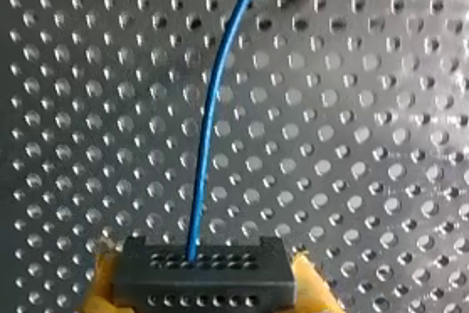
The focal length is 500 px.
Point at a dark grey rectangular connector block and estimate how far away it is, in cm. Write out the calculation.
Pixel: (229, 288)
Edge pixels: (113, 281), (293, 281)
Apparent size = 293 − 113 = 180 px
True size ≈ 4.1 cm
Depth = focal length × true size ÷ apparent size = 500 × 4.1 ÷ 180 = 11.4 cm
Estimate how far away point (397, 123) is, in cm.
28.3
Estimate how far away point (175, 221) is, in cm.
31.5
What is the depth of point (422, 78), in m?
0.28
